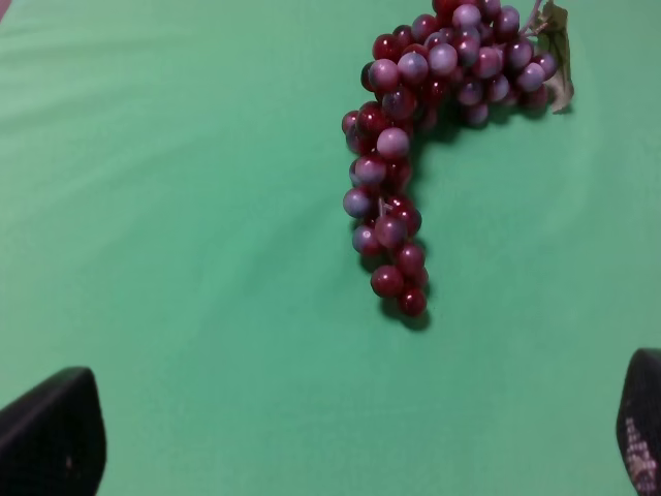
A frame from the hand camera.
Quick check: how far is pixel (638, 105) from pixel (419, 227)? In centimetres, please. 21.2 cm
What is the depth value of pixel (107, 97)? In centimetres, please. 42.4 cm
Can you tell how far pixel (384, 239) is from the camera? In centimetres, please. 34.8 cm
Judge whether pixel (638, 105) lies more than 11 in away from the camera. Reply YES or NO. YES
